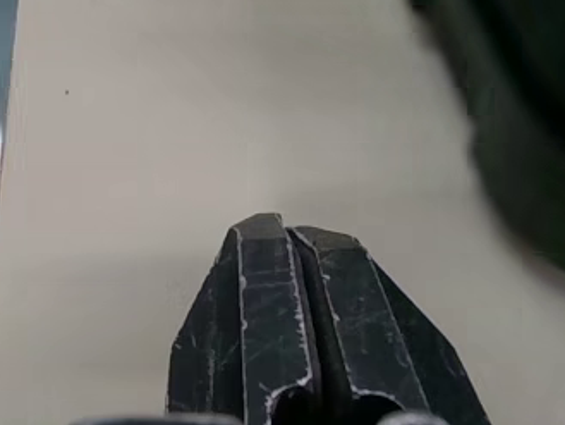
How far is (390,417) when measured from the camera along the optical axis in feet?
0.202

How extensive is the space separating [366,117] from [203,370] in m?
0.077

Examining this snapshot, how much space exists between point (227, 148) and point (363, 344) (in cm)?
6.4

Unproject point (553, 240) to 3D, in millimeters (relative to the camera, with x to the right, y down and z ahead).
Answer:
(45, 5, 115)

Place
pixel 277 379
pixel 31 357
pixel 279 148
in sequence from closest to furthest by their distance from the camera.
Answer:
pixel 277 379 < pixel 31 357 < pixel 279 148

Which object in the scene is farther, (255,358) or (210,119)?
(210,119)

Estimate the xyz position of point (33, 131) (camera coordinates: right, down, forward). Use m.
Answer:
(-0.047, -0.015, 0.126)

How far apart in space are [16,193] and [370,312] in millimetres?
74

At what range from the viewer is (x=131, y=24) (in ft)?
0.480

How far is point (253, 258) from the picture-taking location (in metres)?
0.078

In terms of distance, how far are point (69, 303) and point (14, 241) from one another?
0.017 metres

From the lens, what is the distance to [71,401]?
93 millimetres

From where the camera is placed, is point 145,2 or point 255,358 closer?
point 255,358

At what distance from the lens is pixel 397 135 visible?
0.128 m

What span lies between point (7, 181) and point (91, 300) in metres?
0.031

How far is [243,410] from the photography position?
2.35 inches

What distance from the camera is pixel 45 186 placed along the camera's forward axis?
0.388 feet

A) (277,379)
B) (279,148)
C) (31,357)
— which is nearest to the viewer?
(277,379)

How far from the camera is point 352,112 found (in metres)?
0.131

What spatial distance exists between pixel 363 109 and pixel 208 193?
0.119 ft

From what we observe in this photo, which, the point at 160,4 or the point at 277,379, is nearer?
the point at 277,379

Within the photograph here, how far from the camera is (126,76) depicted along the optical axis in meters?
0.136

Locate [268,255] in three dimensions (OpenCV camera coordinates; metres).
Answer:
(-0.002, 0.005, 0.079)
